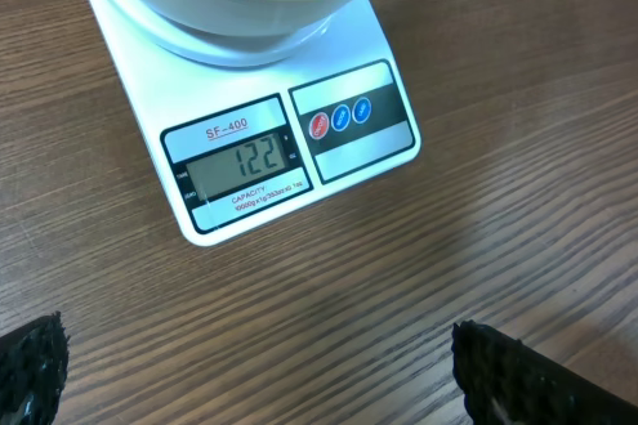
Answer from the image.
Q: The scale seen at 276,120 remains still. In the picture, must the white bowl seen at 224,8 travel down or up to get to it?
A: down
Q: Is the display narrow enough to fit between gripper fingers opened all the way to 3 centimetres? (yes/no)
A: yes
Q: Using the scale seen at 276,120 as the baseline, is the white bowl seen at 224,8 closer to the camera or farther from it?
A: closer
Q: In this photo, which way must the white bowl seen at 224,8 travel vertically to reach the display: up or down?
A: down
